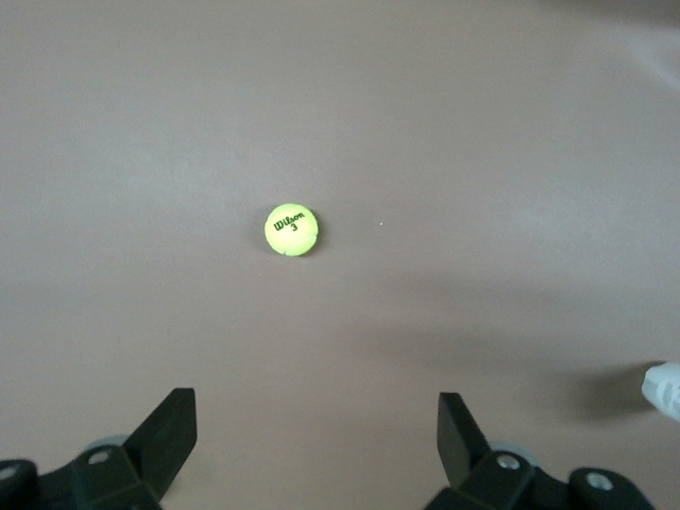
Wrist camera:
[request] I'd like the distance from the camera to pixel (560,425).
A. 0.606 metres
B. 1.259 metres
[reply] A.
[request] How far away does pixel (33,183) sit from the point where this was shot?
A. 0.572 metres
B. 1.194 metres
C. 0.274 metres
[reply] A.
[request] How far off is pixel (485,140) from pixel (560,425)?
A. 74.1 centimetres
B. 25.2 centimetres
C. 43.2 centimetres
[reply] C.
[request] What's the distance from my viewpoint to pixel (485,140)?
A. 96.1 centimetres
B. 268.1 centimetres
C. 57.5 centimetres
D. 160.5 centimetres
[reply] C.
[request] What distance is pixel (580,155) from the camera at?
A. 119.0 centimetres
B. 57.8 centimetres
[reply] B.
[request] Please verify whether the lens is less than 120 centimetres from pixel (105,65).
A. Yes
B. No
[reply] A.
